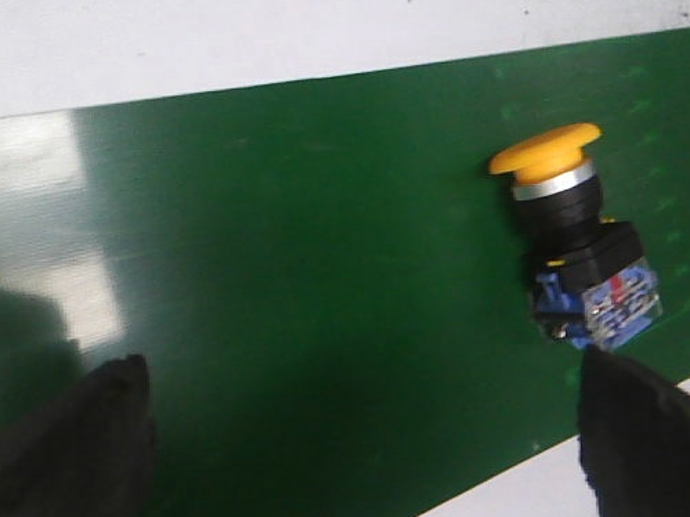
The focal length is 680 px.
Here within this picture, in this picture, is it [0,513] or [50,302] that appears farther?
[50,302]

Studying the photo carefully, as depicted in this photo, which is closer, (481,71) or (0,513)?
(0,513)

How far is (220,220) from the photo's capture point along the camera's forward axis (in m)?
0.208

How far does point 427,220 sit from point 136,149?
0.099m

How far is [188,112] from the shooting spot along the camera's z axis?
0.207m

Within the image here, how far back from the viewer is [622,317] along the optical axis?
0.240 meters

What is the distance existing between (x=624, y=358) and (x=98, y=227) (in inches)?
5.74

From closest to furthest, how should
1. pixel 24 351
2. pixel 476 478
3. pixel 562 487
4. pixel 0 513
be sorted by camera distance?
pixel 0 513, pixel 24 351, pixel 476 478, pixel 562 487

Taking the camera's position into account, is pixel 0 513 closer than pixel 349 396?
Yes

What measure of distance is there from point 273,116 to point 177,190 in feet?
0.130

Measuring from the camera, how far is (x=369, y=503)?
0.723 ft

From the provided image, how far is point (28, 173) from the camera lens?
0.187 m

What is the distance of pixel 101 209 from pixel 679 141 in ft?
0.741

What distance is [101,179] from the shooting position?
0.195m

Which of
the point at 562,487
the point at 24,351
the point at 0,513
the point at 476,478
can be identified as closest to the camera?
the point at 0,513

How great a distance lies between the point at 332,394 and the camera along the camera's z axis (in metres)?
0.218

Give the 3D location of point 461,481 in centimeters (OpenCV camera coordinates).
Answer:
(4.0, 7.7, 23.5)

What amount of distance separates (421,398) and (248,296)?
6.9 cm

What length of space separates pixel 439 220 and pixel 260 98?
74mm

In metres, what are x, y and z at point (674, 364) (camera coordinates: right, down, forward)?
(0.133, 0.043, 0.273)

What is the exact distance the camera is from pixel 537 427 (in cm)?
25.0

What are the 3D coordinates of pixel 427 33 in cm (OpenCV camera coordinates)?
(3.9, -10.7, 32.1)

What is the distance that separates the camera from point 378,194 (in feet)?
0.754
